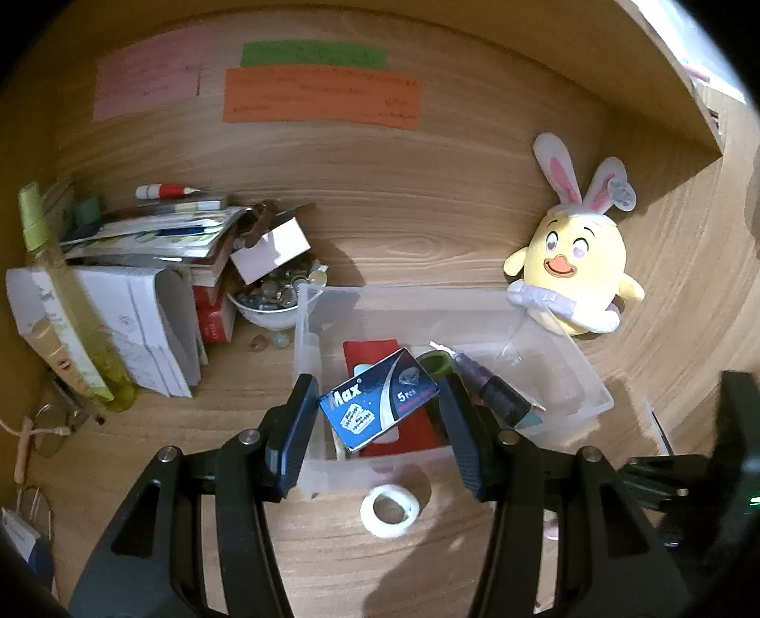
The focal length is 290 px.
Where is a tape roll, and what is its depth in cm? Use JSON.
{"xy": [402, 496], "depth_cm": 16.9}
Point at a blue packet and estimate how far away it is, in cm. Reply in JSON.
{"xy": [378, 398], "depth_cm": 11.5}
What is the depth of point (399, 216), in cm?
34.6
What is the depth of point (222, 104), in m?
0.212
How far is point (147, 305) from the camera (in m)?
0.156
